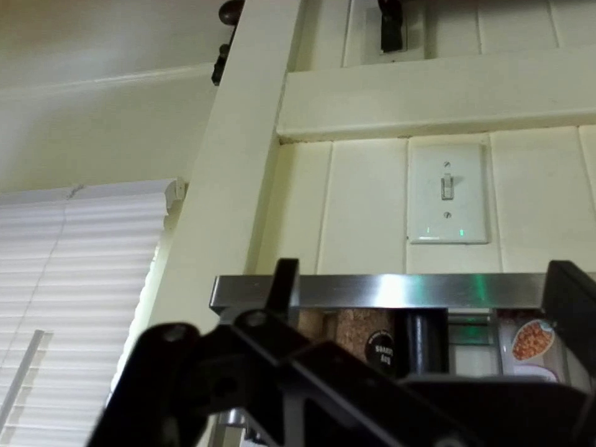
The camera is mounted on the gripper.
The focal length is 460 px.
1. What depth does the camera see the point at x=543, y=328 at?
28.4 cm
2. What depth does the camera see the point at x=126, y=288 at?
58.2 cm
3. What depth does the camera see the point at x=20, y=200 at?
71.1 cm
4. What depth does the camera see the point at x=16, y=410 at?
53.2 cm
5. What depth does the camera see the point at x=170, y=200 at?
63.0 cm
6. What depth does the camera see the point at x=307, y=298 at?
32.2 cm
